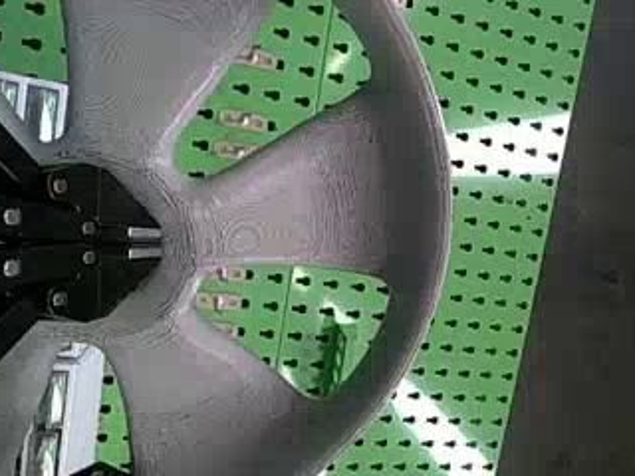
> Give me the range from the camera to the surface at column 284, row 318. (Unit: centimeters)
approx. 74.7 cm
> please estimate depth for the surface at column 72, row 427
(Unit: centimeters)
approx. 56.7 cm
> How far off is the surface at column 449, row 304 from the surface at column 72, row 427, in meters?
approx. 0.634 m
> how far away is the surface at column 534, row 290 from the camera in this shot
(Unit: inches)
approx. 33.1 in
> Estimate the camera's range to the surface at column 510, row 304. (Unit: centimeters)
approx. 83.5 cm
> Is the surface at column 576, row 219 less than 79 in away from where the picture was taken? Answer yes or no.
yes
